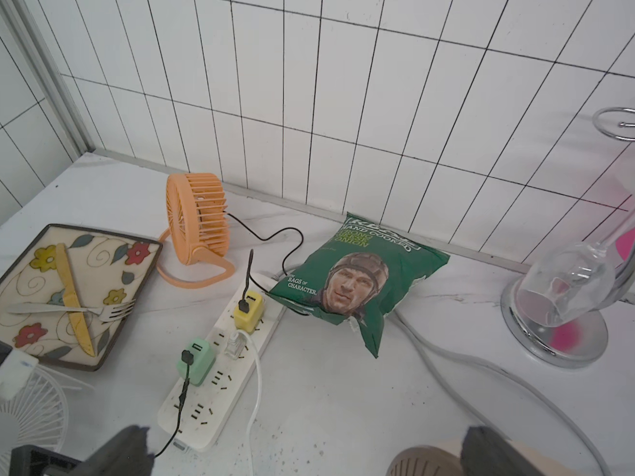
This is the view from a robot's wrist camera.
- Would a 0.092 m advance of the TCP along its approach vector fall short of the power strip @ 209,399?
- Yep.
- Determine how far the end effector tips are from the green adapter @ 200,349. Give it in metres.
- My estimate: 0.338 m.
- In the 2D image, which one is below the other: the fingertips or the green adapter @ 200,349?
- In the 2D image, the fingertips are below the green adapter @ 200,349.
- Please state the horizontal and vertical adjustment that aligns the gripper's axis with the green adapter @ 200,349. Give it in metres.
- It's 0.140 m to the left and 0.184 m down.
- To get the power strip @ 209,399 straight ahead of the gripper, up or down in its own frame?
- In the tool frame, the vertical direction toward the power strip @ 209,399 is down.
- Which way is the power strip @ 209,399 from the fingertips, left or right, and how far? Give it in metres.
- Maybe 0.130 m to the left.
